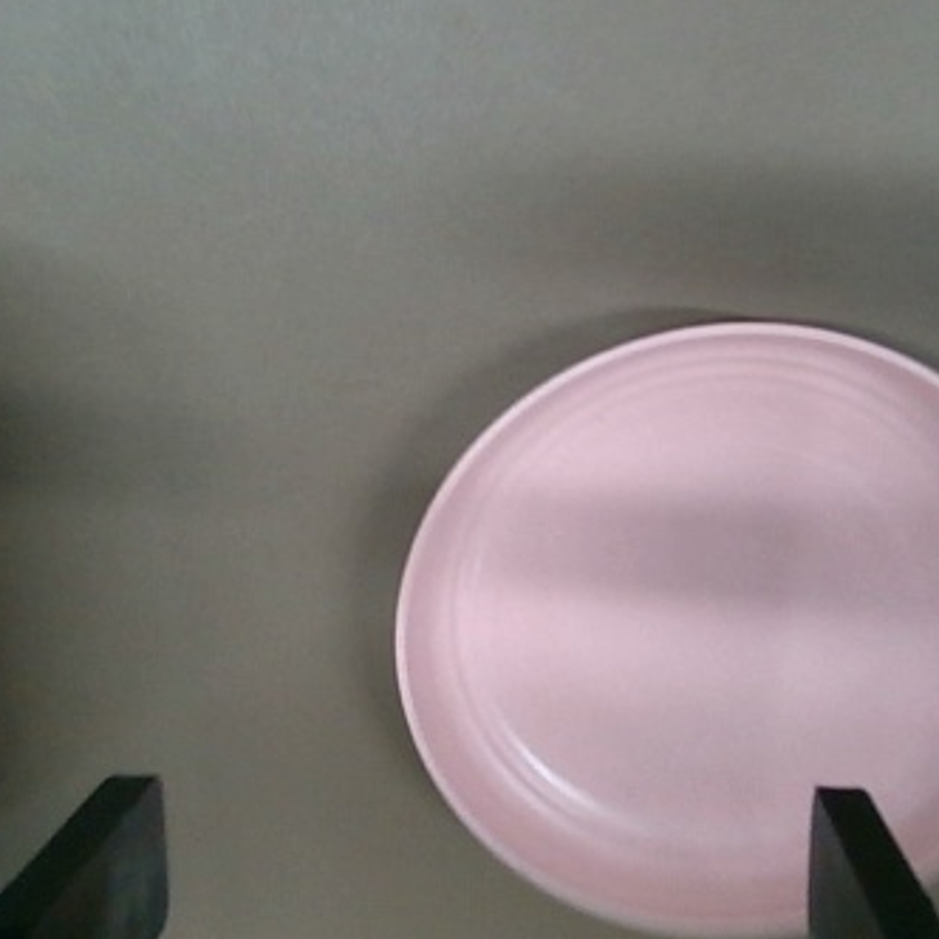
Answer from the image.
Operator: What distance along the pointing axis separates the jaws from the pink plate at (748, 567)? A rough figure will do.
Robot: Looks like 17 cm.
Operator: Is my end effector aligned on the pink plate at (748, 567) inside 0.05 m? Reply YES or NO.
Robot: NO
